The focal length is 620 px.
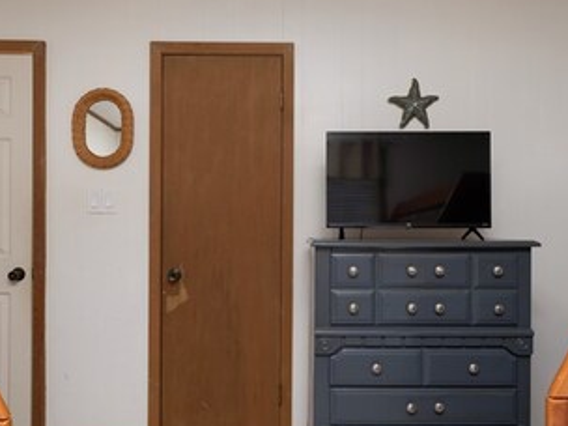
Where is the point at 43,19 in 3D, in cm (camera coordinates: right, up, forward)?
(-126, 102, 325)

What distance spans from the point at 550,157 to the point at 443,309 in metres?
1.18

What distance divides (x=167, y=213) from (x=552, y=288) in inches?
81.1

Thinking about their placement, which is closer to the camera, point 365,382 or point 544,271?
point 365,382

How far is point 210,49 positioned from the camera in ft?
10.6

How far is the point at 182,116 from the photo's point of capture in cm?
324

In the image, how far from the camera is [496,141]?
3.23 metres

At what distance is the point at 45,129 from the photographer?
3.23 metres

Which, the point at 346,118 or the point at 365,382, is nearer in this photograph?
the point at 365,382

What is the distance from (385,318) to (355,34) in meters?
1.51

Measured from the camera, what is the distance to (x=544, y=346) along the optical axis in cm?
323

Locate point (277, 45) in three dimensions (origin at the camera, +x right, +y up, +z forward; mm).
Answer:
(-34, 875, 3226)

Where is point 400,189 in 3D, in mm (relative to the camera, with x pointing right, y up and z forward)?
(554, 112, 2922)

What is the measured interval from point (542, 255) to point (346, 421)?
1421mm

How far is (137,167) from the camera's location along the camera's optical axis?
10.6 ft

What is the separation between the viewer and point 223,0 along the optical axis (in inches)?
127

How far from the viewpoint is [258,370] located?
10.6ft

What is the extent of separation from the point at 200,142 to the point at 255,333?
1.04 metres

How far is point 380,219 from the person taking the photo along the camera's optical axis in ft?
9.59

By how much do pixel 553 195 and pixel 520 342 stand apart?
3.27ft
